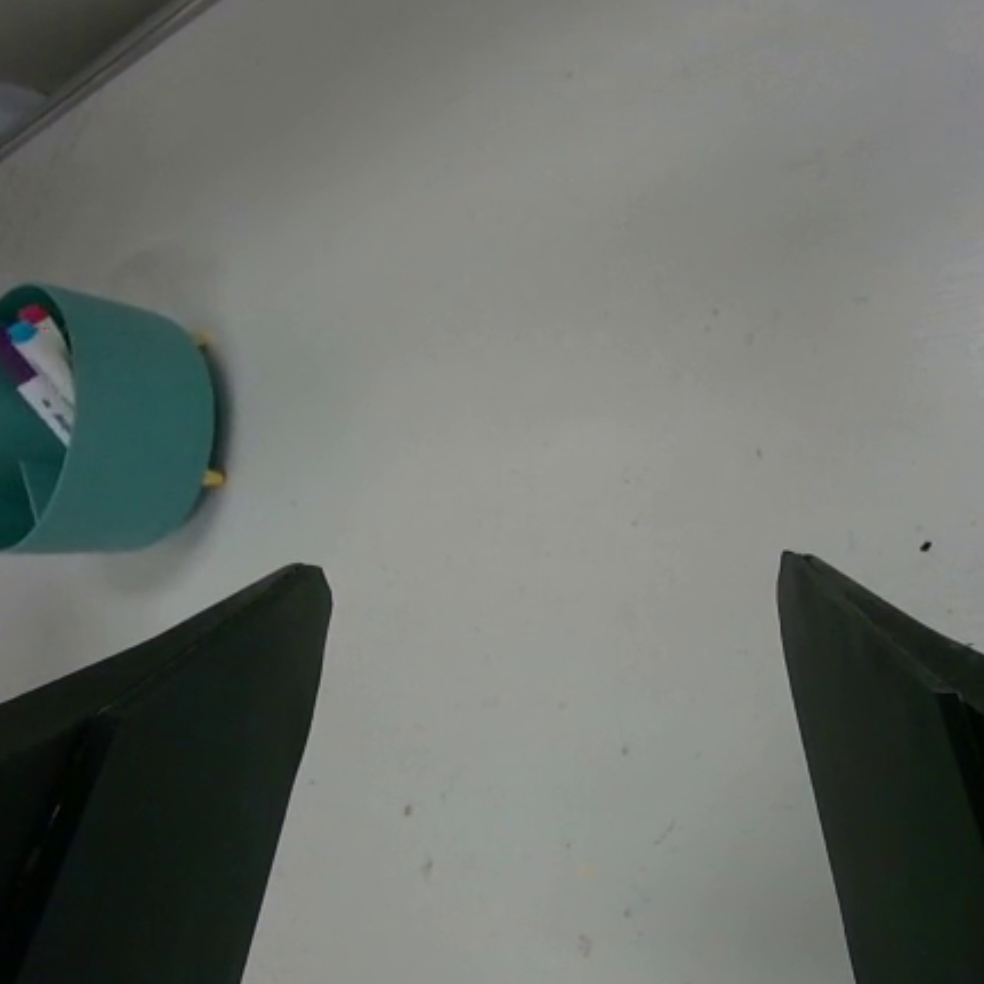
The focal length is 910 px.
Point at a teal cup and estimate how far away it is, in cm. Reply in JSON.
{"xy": [117, 488], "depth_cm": 46.7}
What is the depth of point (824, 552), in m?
0.32
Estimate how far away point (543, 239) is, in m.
0.40
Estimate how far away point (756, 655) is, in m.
0.33
